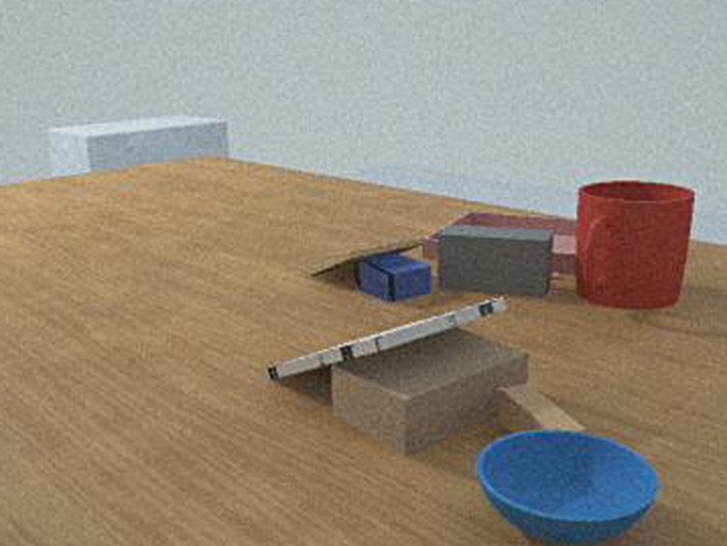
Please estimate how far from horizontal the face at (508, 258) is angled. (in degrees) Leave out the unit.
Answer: 90
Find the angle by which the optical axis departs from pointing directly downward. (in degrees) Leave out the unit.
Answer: 73
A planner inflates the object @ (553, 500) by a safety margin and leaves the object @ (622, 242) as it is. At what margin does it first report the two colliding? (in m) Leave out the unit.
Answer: 0.264
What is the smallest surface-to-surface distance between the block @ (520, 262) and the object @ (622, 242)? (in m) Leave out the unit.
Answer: 0.021
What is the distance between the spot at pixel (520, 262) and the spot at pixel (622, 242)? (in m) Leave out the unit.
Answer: 0.093
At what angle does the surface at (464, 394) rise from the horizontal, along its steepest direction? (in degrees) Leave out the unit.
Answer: 90
